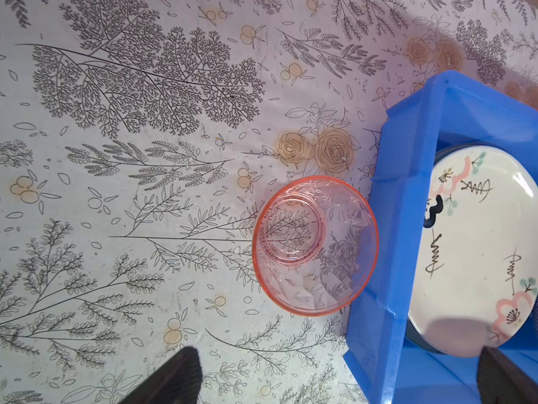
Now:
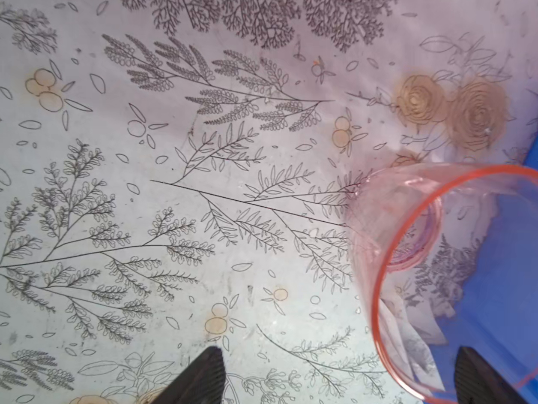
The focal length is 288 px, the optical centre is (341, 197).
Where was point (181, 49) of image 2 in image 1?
[122, 146]
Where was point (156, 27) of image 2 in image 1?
[103, 136]
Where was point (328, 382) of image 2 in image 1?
[270, 364]
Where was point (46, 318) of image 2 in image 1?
[32, 360]
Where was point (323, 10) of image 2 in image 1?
[216, 106]
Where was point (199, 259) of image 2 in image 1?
[152, 287]
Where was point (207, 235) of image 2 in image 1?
[157, 268]
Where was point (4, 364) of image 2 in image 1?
out of view
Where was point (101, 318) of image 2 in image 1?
[78, 351]
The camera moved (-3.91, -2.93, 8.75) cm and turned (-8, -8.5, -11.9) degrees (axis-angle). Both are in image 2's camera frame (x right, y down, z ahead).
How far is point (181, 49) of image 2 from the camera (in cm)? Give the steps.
In image 1: (122, 146)
Lens distortion: small, but non-square pixels can throw off triangulation
Depth by eye ≈ 14.4 cm
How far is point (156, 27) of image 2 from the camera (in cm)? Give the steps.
In image 1: (103, 136)
Lens distortion: small, but non-square pixels can throw off triangulation
Depth by eye ≈ 14.0 cm
